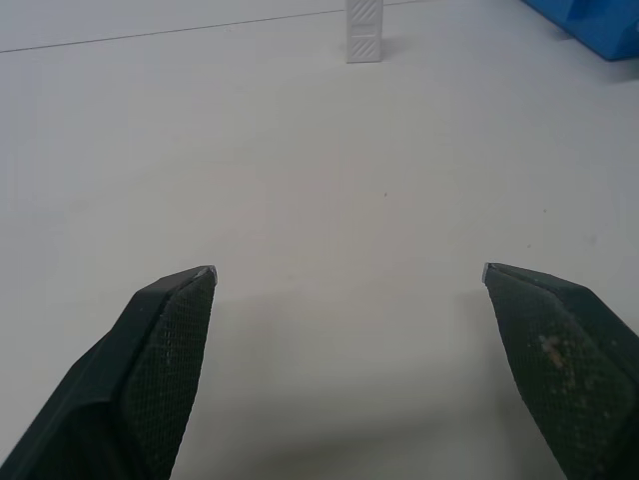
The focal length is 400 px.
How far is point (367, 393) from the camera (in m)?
0.10
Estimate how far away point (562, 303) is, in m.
0.07
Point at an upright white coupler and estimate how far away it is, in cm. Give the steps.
Location: (361, 30)
Opposite edges: (346, 32), (381, 32)
Span in pixels = 381 - 346 = 35 px
Real span ~ 1.9 cm
Depth = focal length * real span / span in pixels = 400 * 1.9 / 35 = 21.7 cm
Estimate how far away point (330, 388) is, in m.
0.10
